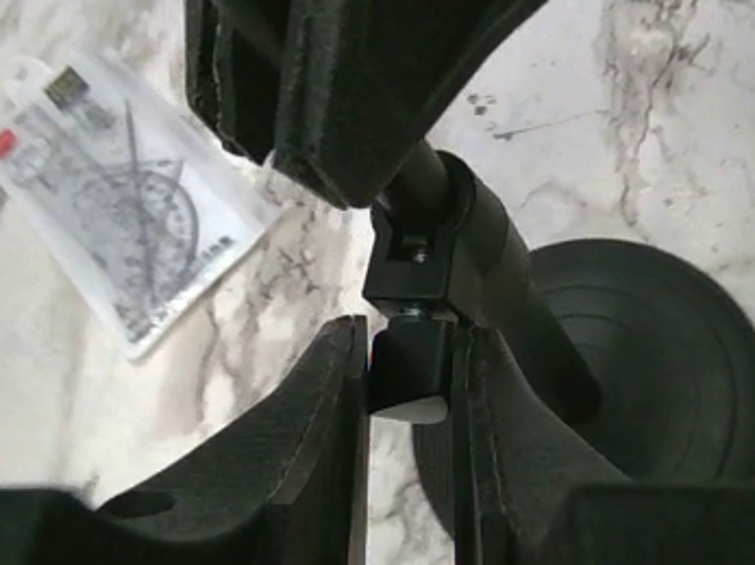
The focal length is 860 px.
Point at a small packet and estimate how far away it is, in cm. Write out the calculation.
Location: (131, 196)
Edges: (45, 240), (182, 122)
Apparent size = √((182 - 45)² + (240 - 122)²) = 181 px
True size ≈ 8.0 cm
Distance = focal length × true size / apparent size = 860 × 8.0 / 181 = 38.0 cm
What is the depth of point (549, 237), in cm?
30.0
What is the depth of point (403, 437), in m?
0.284
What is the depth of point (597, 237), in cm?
29.4
